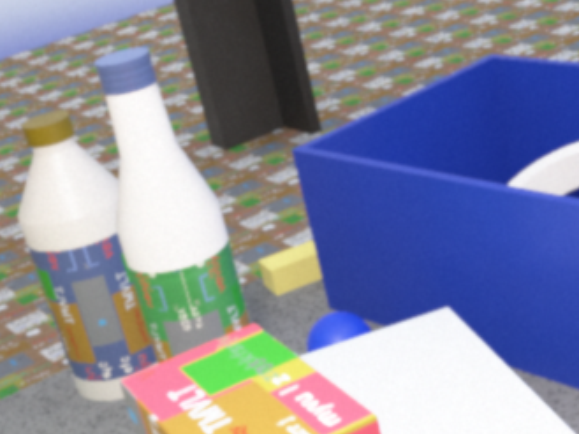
The camera sees the spot at [55, 274] at a depth of 31.4 inches.
Along the camera's viewing axis, the bottle at [81, 259] is 31.1 inches out.
Ranking the spot at [474, 343] and the block at [291, 267] by depth, the farther comes out as the block at [291, 267].
The straight-line distance between the bottle at [81, 259] and the block at [291, 267] is 7.2 inches.
